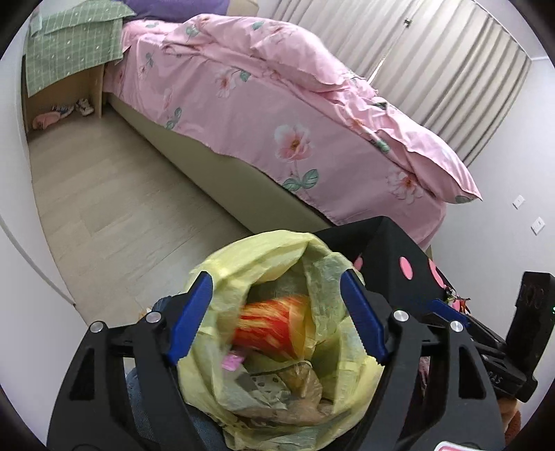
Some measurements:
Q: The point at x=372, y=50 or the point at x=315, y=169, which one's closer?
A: The point at x=315, y=169.
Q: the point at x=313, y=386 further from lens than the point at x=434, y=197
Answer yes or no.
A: No.
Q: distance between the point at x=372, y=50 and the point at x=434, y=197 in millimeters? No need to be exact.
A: 2014 mm.
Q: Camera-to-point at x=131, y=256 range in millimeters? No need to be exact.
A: 614 mm.
